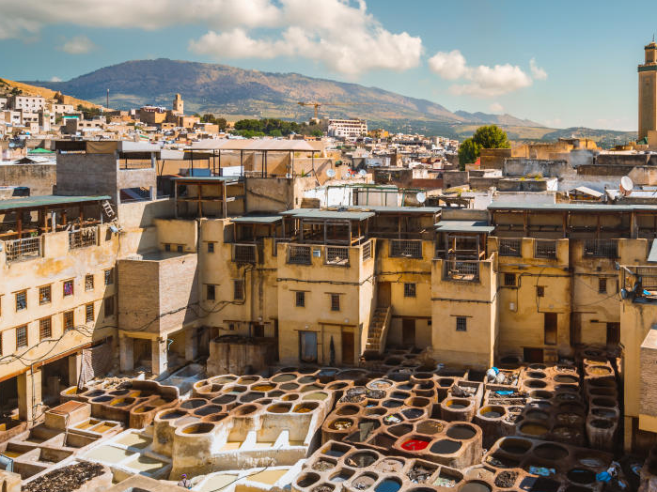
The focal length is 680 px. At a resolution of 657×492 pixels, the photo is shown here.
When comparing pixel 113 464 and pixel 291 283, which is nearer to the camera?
pixel 113 464

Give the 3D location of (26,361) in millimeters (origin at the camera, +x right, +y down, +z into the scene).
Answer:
(-12035, 4701, 28659)

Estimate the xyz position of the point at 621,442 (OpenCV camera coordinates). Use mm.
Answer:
(10025, 6733, 21840)

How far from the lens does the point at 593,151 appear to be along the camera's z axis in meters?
63.5

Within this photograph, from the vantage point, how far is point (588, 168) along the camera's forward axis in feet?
173

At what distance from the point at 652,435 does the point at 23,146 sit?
64.3m

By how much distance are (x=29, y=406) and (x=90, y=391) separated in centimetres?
269

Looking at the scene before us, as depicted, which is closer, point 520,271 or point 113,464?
point 113,464

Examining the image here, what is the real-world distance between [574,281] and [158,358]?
19.7m

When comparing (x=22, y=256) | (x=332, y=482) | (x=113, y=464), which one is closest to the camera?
(x=332, y=482)

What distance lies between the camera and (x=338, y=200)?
4049 cm

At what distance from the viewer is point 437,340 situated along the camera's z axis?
2979cm

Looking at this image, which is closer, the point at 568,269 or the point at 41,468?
the point at 41,468

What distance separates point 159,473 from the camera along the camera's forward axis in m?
24.1

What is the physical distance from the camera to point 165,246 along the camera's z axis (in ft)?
120

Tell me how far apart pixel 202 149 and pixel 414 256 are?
60.3 ft

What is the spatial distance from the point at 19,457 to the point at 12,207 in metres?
9.93

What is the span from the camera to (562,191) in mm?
46086

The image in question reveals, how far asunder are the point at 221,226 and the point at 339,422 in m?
13.6

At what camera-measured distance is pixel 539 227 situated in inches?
1299

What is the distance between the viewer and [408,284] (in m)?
32.7

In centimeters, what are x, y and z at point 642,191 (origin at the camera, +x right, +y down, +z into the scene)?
(1851, -328, 3838)

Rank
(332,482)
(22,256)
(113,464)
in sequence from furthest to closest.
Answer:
(22,256) > (113,464) > (332,482)
